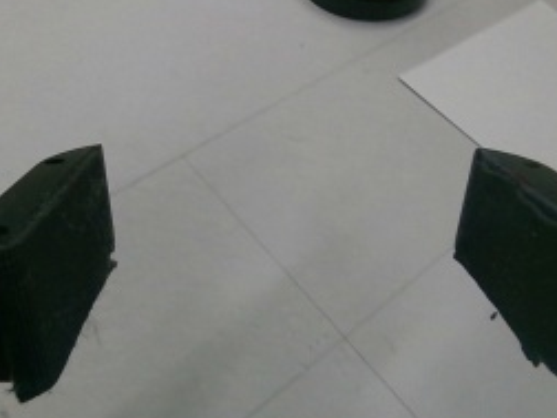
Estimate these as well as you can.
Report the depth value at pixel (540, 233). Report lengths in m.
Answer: 0.083m.
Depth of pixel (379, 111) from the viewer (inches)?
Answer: 8.2in.
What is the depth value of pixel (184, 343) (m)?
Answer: 0.147m.
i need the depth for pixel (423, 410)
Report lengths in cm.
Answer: 14.2cm.
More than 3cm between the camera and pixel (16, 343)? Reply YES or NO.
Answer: YES.
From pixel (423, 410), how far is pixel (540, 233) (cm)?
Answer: 8.1cm.
